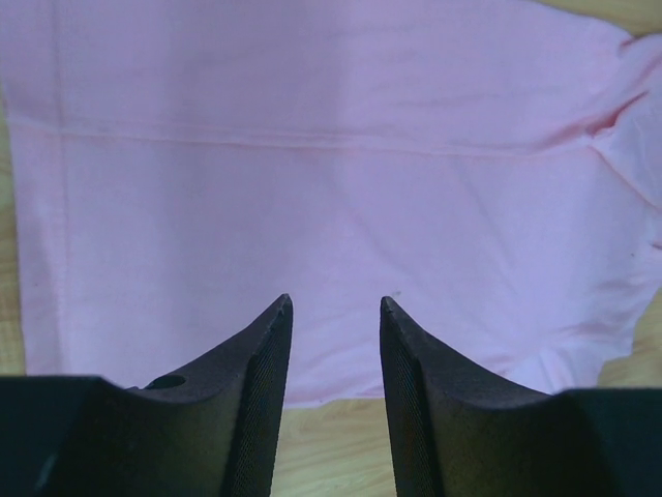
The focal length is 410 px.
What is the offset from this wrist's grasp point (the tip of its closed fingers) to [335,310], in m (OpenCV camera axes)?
(-0.001, 0.025, 0.167)

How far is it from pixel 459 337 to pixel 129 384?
0.911ft

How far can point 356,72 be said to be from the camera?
26.1cm

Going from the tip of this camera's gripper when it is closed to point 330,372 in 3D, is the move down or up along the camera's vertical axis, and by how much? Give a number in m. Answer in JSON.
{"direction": "down", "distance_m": 0.080}

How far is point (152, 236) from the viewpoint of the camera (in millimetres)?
248

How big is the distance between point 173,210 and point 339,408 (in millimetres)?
220

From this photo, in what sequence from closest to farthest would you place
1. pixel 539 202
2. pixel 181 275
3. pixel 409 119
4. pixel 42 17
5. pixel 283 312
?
pixel 283 312 < pixel 42 17 < pixel 181 275 < pixel 409 119 < pixel 539 202

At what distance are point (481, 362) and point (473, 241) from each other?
13.5 centimetres

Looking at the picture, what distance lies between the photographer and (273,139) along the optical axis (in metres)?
0.256

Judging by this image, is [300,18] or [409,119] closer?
[300,18]

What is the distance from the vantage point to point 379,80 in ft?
0.880

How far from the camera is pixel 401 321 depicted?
11.6 centimetres

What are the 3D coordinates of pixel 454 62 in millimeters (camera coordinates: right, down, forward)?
(83, -134, 284)

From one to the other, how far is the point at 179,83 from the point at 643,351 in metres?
0.614

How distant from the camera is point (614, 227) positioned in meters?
0.409

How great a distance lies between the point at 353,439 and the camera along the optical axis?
0.373m

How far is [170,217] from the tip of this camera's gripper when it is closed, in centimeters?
14.8

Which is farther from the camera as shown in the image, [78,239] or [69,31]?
[78,239]

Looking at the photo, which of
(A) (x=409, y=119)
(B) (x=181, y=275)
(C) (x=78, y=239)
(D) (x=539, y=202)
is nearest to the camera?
(C) (x=78, y=239)

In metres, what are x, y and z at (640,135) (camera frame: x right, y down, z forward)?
(0.287, -0.110, 0.378)

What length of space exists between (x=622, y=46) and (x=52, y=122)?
420mm

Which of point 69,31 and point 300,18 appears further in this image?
point 300,18

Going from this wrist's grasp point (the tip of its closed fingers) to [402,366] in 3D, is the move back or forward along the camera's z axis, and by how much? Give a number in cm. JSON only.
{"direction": "back", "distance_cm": 5.6}

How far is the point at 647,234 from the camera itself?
433 mm

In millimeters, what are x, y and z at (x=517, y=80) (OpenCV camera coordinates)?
(138, -131, 307)

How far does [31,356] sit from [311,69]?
0.247 metres

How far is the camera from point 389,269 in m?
0.322
